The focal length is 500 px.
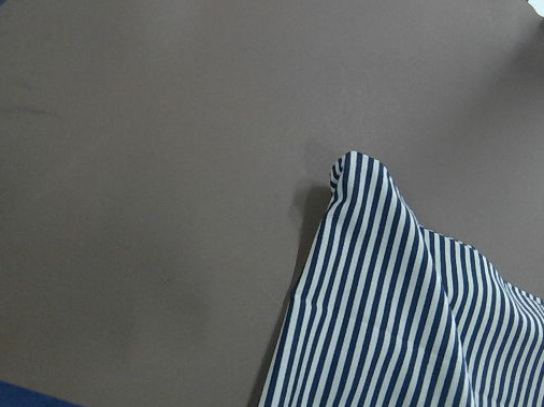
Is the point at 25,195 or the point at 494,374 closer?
the point at 25,195

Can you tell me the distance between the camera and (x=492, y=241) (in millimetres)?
325

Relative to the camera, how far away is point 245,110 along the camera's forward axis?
11.28 inches

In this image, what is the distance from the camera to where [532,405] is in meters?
0.290

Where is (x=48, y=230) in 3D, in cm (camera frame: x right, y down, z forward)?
(-10.0, 1.2, 22.3)

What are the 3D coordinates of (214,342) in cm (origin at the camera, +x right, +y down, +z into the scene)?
(-2.7, 6.5, 23.4)

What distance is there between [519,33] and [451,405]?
0.318 meters

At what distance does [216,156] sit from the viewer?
269 mm

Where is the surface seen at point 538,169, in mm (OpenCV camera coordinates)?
(193, -25, 367)

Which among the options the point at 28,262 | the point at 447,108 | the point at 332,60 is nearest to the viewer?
the point at 28,262

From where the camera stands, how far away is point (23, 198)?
0.223m

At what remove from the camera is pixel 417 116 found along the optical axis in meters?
0.339

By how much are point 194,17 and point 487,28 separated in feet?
0.816

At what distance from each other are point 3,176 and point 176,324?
103mm

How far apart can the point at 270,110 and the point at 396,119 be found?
0.296ft

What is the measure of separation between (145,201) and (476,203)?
0.704 ft

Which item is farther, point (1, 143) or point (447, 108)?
point (447, 108)

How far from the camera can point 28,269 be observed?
0.702 feet

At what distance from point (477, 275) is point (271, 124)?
14.9 cm

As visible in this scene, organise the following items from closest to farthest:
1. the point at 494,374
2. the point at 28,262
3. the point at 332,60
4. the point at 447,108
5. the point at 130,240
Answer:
the point at 28,262
the point at 130,240
the point at 494,374
the point at 332,60
the point at 447,108

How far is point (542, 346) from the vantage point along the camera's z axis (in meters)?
0.296

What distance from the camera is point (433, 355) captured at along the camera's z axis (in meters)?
0.260
